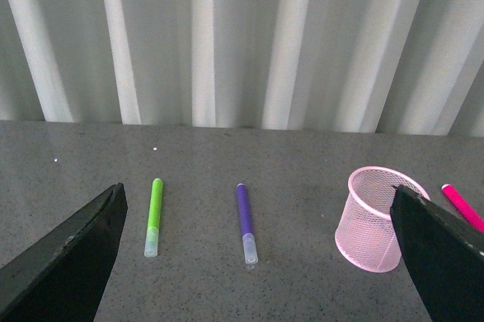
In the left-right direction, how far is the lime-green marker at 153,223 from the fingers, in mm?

105 millimetres to the left

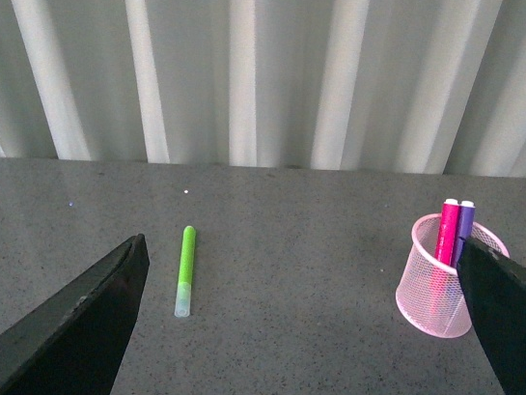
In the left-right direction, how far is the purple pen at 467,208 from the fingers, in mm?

181 millimetres to the right

